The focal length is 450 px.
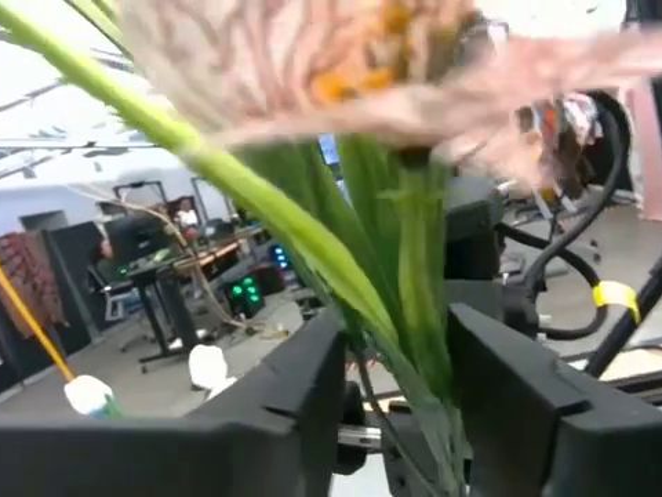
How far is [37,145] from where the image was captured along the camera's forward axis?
483.8cm

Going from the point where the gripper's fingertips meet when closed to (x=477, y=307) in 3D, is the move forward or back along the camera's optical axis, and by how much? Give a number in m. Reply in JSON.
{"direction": "forward", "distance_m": 0.100}

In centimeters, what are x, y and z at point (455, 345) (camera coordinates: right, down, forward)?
(2.7, 2.1, 9.6)

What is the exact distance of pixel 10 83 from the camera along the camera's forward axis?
4651 mm

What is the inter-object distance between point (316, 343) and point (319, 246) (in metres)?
0.02

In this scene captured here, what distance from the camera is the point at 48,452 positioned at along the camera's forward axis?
36 millimetres

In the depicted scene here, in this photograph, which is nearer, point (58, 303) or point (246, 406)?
point (246, 406)

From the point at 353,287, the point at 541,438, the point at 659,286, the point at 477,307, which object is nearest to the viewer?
the point at 541,438

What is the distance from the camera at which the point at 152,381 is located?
13.806ft

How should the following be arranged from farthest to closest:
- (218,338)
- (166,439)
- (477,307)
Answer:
(218,338) > (477,307) > (166,439)

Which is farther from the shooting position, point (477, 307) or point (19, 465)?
point (477, 307)

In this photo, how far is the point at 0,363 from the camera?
15.202ft

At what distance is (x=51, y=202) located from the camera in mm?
5021

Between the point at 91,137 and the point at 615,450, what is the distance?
19.179ft

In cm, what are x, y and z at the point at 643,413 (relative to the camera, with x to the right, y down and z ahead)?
(4.1, 2.1, 5.5)

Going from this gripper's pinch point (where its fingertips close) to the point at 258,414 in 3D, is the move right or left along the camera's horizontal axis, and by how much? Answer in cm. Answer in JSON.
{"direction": "left", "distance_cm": 2.6}

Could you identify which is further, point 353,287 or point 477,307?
point 477,307

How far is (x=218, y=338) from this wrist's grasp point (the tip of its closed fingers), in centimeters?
477.2

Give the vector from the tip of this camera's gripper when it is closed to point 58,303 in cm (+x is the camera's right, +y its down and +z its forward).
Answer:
(-298.3, 57.5, 491.2)

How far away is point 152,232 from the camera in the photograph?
456.8cm

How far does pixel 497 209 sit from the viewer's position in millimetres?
253

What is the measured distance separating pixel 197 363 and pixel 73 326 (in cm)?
543.3

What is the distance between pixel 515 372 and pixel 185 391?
4028 millimetres

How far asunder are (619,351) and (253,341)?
13.098 ft

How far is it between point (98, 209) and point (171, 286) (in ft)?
6.24

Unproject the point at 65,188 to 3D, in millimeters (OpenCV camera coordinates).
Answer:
(-2896, -656, 5039)

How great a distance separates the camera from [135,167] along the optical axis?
208.14 inches
